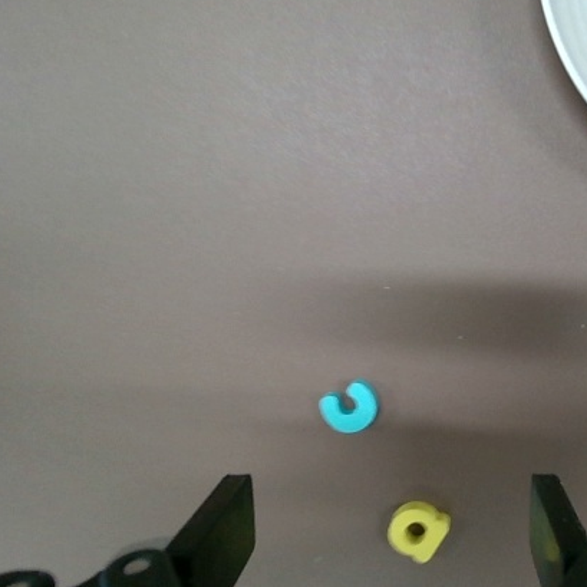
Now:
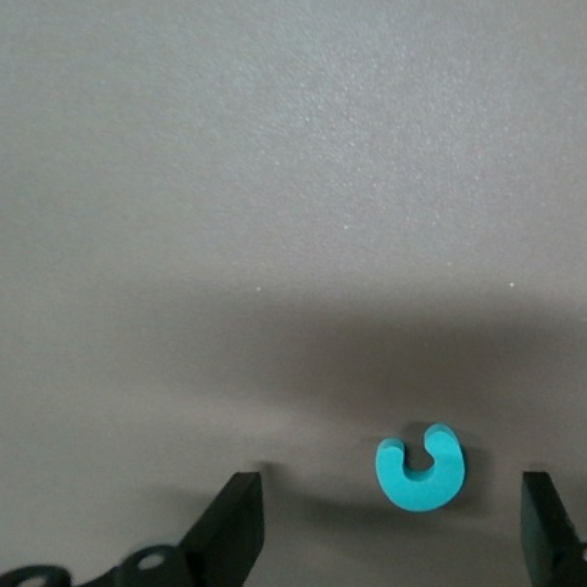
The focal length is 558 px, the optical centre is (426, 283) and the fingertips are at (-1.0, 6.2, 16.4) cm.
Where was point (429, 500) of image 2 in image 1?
[356, 424]
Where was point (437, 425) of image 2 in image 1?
[356, 379]
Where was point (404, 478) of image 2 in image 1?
[339, 413]
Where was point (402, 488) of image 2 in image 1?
[338, 419]
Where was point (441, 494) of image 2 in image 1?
[363, 420]
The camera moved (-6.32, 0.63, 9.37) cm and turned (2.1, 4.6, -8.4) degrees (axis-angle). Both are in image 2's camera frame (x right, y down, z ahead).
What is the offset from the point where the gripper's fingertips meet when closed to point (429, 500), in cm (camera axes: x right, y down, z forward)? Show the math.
Same point in image 1: (356, 424)
Lens distortion: small
Without the rotation = (356, 424) rotated by (-2.1, -4.6, 8.4) degrees = (287, 433)
Disparity in x = 287 − 429 = -142 px
Pixels from centre = 287 − 426 = -139 px
Depth = (focal length × move right − pixels from centre × move ahead) / disparity = (558 × (-6.32) − (-139) × 9.37) / (-142) = (-3526.56 − (-1302.43)) / (-142) = -2224.13 / (-142) = 15.7 cm
Right of the camera = (x − centre x) × depth / focal length = (429 − 426) × 15.7 / 558 = 0.1 cm
Down from the camera = (y − centre y) × depth / focal length = (500 − 283) × 15.7 / 558 = 6.1 cm
Offset = (right, down, depth) − fingertips = (0.1, 6.1, 15.7) − (-1.0, 6.2, 16.4) = (1.1, -0.1, -0.7) cm
Between the fingers? yes
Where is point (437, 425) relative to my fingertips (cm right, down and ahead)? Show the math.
Same point in image 1: (356, 379)
Lens distortion: small
Without the rotation = (356, 379) rotated by (-2.1, -4.6, 8.4) degrees = (294, 387)
Disparity in x = 294 − 437 = -143 px
Pixels from centre = 294 − 426 = -132 px
Depth = (focal length × move right − pixels from centre × move ahead) / disparity = (558 × (-6.32) − (-132) × 9.37) / (-143) = (-3526.56 − (-1236.84)) / (-143) = -2289.72 / (-143) = 16.0 cm
Right of the camera = (x − centre x) × depth / focal length = (437 − 426) × 16.0 / 558 = 0.3 cm
Down from the camera = (y − centre y) × depth / focal length = (425 − 283) × 16.0 / 558 = 4.1 cm
Offset = (right, down, depth) − fingertips = (0.3, 4.1, 16.0) − (-1.0, 6.2, 16.4) = (1.3, -2.1, -0.4) cm
Between the fingers? no
